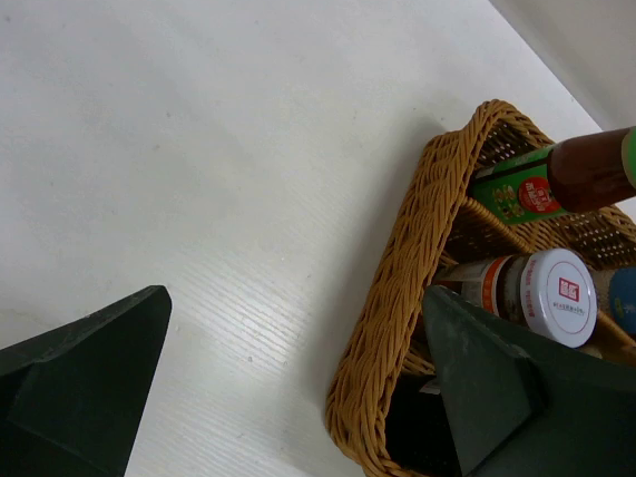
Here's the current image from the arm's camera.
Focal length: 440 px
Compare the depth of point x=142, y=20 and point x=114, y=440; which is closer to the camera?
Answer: The closer one is point x=114, y=440.
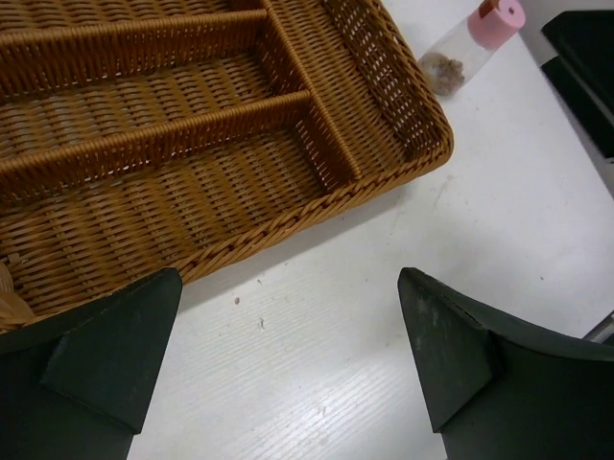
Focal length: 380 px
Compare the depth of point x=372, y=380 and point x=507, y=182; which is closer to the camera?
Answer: The closer one is point x=372, y=380.
